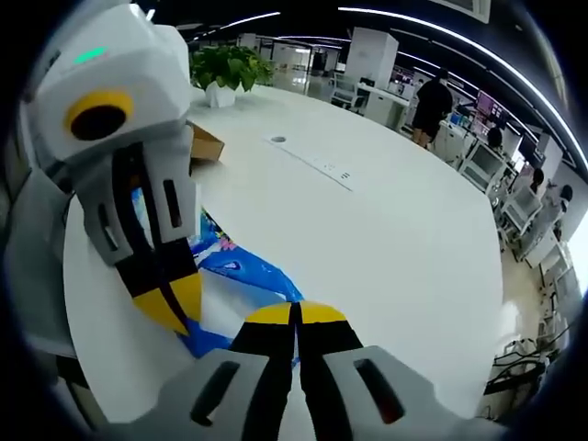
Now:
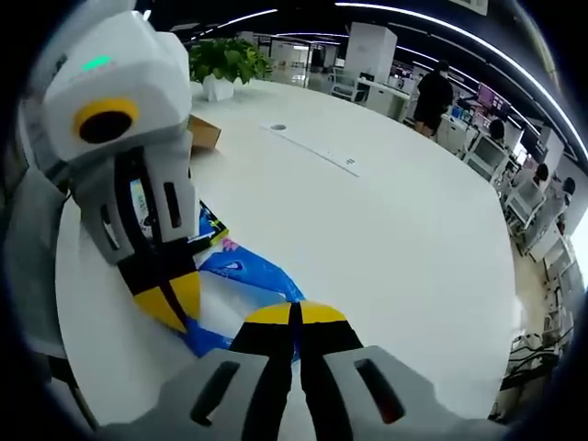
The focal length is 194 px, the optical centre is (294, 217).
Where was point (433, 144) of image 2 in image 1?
[429, 154]
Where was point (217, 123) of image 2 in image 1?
[220, 136]
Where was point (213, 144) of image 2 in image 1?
[216, 157]
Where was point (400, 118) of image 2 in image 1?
[398, 126]
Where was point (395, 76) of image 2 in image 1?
[395, 82]
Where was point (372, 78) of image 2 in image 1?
[372, 84]
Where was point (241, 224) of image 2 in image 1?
[244, 236]
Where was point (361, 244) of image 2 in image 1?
[353, 256]
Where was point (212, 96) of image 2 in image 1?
[214, 102]
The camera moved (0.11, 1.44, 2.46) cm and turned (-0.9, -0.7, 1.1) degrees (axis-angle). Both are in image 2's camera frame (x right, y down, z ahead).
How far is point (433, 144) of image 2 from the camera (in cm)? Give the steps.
Same point in image 1: (429, 154)
Lens distortion: too large to triangulate
Depth ≈ 59.4 cm
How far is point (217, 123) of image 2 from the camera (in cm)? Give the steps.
Same point in image 1: (220, 136)
Lens distortion: too large to triangulate
Depth ≈ 46.6 cm
